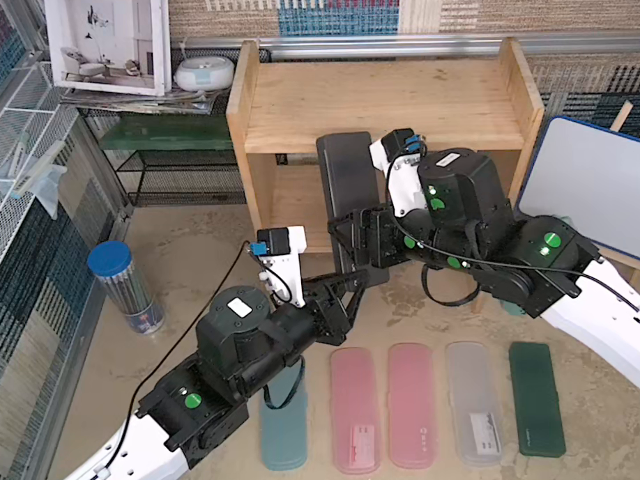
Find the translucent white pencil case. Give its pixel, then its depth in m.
(476, 411), 0.896 m
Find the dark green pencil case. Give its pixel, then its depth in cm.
(537, 398), 91.7 cm
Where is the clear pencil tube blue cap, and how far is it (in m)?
(111, 262), 0.866 m
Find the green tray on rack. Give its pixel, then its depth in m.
(130, 132), 1.010 m
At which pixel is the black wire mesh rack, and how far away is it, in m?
(148, 177), 1.195 m
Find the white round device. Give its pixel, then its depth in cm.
(202, 73), 87.6 cm
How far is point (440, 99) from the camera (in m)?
0.763
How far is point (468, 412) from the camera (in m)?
0.896
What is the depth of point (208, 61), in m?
0.944
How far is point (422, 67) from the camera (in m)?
0.813
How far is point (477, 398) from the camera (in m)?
0.928
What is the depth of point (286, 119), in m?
0.736
